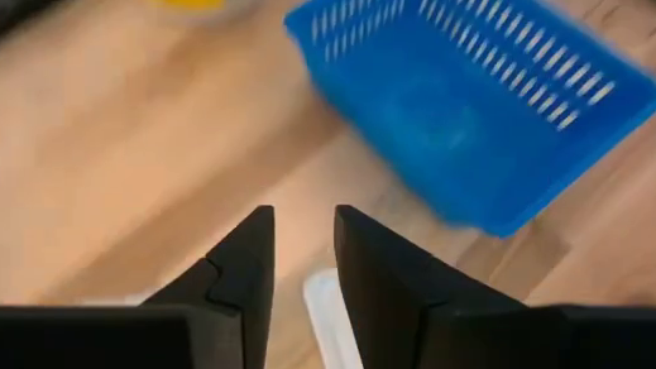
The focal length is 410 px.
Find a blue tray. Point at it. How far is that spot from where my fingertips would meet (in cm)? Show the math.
Where the fingertips would meet: at (307, 226), depth ~ 11.0 cm
Blue tray: at (482, 90), depth ~ 25.0 cm
Ahead = object depth - fingertip depth = 25.0 - 11.0 = 14.0 cm
Right of the fingertips ~ 12.0 cm
Down from the fingertips ~ -5.9 cm
Straight-line distance = sqrt(ahead**2 + right**2 + down**2) = sqrt(14.0**2 + 12.0**2 + (-5.9)**2) = 19.4 cm
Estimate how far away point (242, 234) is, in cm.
8.6
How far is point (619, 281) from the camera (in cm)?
20.2
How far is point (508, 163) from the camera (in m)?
0.231
